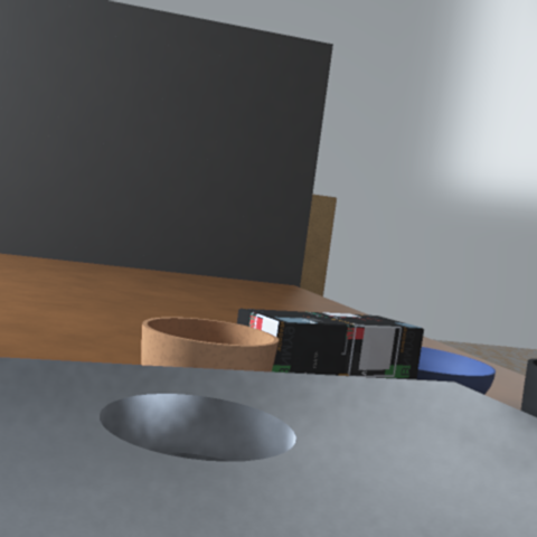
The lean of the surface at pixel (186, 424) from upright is 0 deg.
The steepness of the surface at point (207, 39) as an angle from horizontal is 90 deg.
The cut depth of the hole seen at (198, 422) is 17 mm.
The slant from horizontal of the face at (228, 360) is 85 deg.
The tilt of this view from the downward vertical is 86 deg.
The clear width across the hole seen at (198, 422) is 49 mm.
